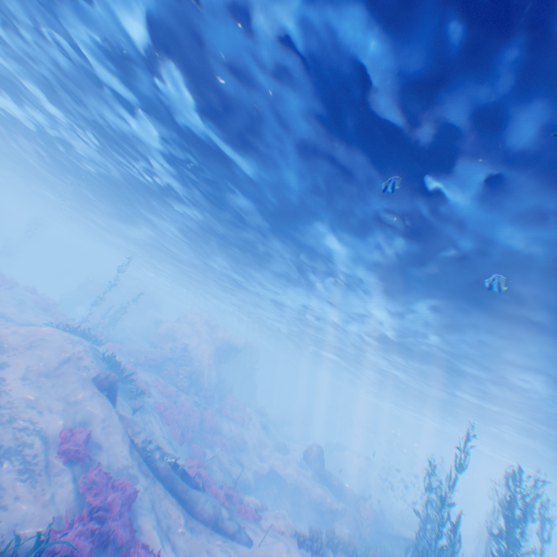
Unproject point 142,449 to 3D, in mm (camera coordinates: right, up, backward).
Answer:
(-6236, -7829, -12750)

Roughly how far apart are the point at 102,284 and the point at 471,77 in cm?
4892

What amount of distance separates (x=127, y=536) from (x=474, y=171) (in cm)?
1400

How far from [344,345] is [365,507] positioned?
13.0 metres

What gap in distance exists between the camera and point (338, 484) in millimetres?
22828

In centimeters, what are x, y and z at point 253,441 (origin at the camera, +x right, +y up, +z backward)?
(-243, -1600, -2731)

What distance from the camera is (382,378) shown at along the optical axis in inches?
1320

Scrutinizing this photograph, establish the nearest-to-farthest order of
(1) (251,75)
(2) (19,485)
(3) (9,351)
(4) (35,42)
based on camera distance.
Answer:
(1) (251,75) < (2) (19,485) < (4) (35,42) < (3) (9,351)

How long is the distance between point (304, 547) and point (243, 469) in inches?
438

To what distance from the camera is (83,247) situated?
7838 cm

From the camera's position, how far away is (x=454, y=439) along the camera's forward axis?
159 feet

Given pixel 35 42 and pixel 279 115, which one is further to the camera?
pixel 35 42

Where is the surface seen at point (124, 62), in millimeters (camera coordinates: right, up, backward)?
(-5149, 7250, -9336)

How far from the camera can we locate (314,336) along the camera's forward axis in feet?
104

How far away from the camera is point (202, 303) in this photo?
56.4m

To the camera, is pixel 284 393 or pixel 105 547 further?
pixel 284 393

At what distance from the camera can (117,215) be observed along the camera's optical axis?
2797 centimetres

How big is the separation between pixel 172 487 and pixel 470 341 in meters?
15.9

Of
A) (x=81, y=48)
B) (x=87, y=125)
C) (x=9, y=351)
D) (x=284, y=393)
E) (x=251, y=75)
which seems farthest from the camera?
(x=284, y=393)

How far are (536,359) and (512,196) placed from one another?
10418 mm

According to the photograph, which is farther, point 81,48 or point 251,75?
point 81,48

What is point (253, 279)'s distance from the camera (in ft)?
79.1

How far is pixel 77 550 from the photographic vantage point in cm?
706
